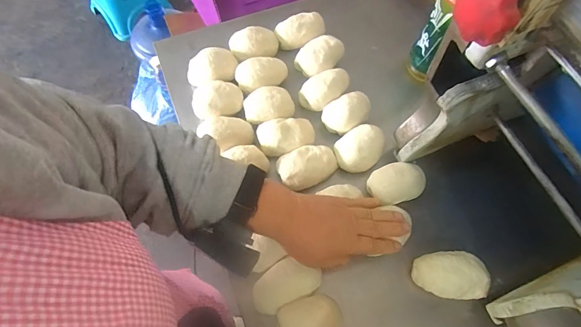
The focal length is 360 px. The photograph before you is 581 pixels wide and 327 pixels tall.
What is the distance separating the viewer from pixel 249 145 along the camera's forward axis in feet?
1.64

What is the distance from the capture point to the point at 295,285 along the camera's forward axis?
428 millimetres

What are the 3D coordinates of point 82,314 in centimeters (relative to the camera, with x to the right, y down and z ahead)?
(-9.9, 7.2, 17.0)

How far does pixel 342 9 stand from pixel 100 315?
1.994 ft

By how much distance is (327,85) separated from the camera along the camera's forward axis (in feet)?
1.74

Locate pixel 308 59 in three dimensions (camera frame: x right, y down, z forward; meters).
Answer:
(0.029, -0.164, 0.562)

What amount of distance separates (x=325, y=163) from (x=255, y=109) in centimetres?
12.9

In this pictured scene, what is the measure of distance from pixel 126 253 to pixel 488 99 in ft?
1.25

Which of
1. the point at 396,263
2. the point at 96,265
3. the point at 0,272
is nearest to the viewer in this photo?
the point at 0,272

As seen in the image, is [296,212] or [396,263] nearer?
[296,212]

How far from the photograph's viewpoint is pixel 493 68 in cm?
29.0

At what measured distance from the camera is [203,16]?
745 millimetres

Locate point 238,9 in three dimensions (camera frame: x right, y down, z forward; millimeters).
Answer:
(-105, -312, 723)

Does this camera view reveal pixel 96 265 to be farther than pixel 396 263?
No

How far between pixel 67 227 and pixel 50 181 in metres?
0.04

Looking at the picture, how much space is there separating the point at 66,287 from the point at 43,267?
0.048ft

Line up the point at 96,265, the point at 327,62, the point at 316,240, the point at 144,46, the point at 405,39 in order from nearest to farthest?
the point at 96,265
the point at 316,240
the point at 327,62
the point at 405,39
the point at 144,46

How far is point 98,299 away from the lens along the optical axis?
181 millimetres

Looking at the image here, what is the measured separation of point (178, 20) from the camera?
781 millimetres

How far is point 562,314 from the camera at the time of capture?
349 millimetres

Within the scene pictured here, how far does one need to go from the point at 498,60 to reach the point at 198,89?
0.40 metres

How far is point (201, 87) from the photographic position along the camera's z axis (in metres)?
0.53

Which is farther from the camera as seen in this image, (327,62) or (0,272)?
(327,62)
